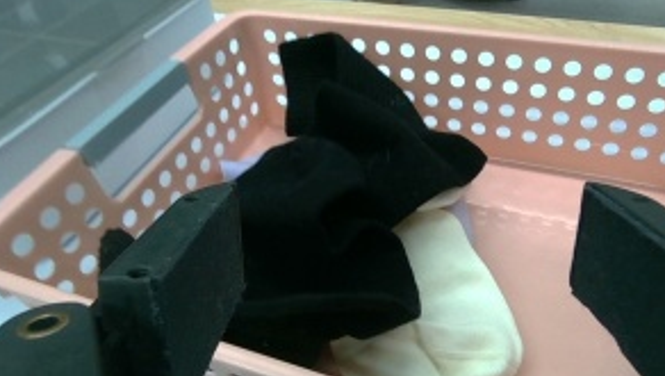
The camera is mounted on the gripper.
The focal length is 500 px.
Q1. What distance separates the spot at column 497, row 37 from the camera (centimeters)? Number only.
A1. 25.5

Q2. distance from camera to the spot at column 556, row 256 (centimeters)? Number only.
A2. 24.6

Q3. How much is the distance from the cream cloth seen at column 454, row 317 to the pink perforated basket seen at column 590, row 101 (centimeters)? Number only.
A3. 14.1

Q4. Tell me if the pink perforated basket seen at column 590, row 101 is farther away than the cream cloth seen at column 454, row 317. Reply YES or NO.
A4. YES

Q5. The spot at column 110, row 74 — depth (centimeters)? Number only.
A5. 29.4

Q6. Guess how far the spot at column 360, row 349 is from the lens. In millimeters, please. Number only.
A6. 213

